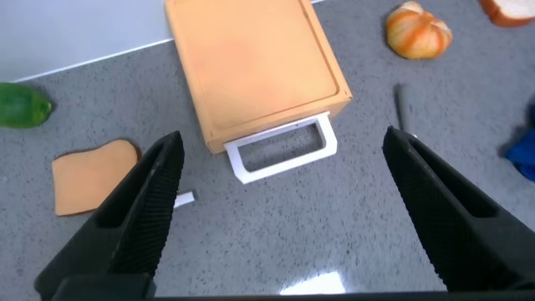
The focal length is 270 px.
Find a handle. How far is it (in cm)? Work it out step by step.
Pixel: (246, 176)
Edges: (232, 164), (333, 132)
Apparent size = √((333 − 232)² + (164 − 132)²) = 106 px
Actual size ≈ 14.4 cm
Depth = focal length × actual size / apparent size = 270 × 14.4 / 106 = 36.7 cm
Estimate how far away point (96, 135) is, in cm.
39.5
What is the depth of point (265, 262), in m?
0.37
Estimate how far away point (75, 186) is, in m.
0.36
